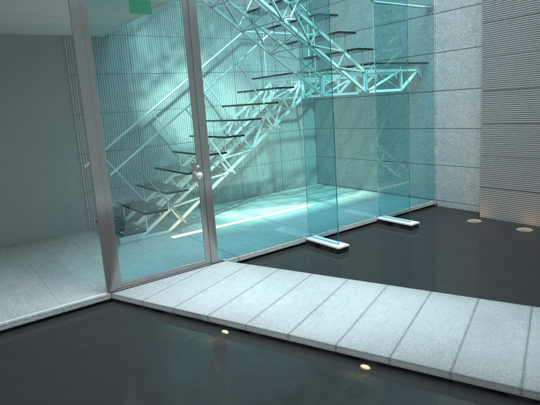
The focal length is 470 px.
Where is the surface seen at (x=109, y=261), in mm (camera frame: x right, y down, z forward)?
(-1082, 511, 3160)

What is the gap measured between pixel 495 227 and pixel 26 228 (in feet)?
14.8

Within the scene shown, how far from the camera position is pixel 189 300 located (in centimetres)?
297

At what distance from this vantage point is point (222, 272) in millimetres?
3426

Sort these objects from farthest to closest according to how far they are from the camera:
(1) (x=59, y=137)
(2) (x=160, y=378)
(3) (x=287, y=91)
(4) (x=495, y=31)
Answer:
(1) (x=59, y=137) > (4) (x=495, y=31) > (3) (x=287, y=91) > (2) (x=160, y=378)

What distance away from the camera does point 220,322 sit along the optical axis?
2.69 meters

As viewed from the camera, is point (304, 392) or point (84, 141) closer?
point (304, 392)

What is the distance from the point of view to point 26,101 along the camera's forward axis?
14.9ft

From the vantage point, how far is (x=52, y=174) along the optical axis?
4740 mm

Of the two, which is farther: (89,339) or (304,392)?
(89,339)

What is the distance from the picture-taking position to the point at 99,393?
215cm

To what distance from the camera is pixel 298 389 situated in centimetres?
208

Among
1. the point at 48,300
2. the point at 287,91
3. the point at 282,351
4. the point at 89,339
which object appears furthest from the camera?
the point at 287,91

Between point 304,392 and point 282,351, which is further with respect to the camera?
point 282,351

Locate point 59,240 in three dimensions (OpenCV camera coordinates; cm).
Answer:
(-210, 54, 465)

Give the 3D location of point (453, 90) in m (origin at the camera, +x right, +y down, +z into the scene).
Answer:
(1.93, -1.01, 4.92)

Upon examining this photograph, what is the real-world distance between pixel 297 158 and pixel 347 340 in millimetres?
1987

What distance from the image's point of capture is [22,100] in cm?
451

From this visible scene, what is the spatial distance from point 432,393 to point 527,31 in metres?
3.43

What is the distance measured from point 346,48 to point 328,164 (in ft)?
3.81

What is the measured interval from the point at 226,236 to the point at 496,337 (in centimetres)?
205

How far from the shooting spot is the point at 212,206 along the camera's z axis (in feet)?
11.8

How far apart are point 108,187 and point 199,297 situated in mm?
948
